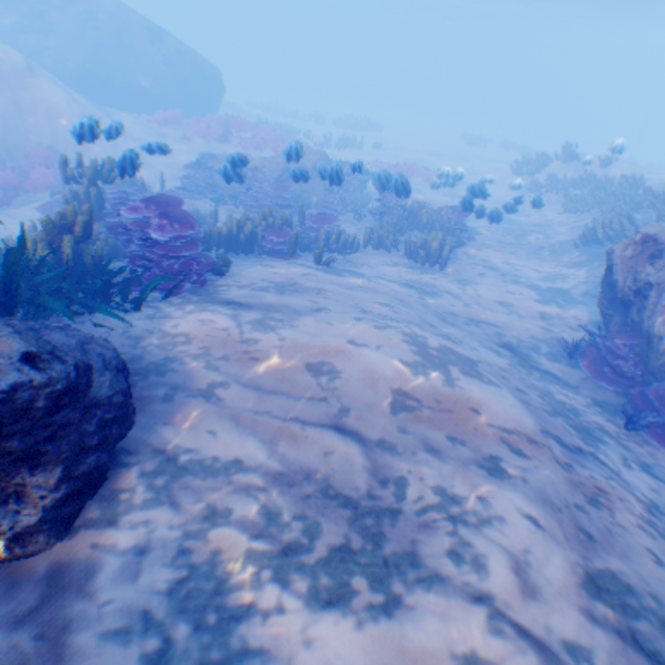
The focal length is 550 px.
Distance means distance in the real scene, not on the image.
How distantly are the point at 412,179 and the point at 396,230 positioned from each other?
9832 mm

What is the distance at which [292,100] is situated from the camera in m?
62.6

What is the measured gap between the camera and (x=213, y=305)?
23.9ft

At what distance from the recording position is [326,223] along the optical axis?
537 inches

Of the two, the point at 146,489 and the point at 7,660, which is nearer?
the point at 7,660

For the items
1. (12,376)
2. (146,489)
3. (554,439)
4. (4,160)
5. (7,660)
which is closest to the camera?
(7,660)

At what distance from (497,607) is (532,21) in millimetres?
76369

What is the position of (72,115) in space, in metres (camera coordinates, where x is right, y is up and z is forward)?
(-9.19, 7.78, 19.00)

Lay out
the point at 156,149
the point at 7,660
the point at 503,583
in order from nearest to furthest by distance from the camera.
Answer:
the point at 7,660 < the point at 503,583 < the point at 156,149

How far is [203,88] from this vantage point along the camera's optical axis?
29.0 meters

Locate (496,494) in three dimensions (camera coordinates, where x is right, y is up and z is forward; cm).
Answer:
(130, -124, 445)

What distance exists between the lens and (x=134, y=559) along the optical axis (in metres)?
3.60

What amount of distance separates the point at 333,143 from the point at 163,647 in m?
29.6

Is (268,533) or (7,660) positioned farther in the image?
(268,533)

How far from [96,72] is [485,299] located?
2435 cm

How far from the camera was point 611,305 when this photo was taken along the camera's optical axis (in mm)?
10233

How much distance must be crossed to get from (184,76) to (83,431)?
95.5 ft

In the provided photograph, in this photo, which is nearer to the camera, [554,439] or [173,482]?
[173,482]

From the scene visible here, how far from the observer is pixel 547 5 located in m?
50.5

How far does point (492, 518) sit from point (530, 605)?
0.68 metres

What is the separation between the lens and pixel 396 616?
11.2 ft

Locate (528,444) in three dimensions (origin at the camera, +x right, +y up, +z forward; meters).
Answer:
(1.86, -1.02, 5.28)

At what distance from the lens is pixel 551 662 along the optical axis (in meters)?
3.31
